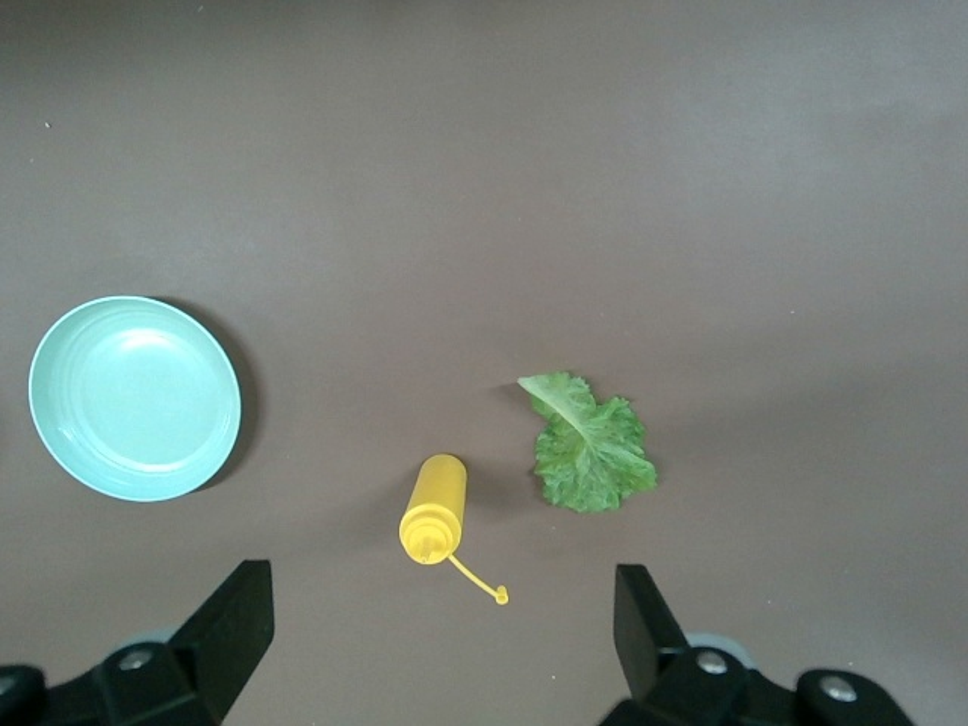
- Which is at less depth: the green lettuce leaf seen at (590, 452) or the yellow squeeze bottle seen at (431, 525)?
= yellow squeeze bottle
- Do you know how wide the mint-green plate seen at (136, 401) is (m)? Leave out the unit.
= 0.196
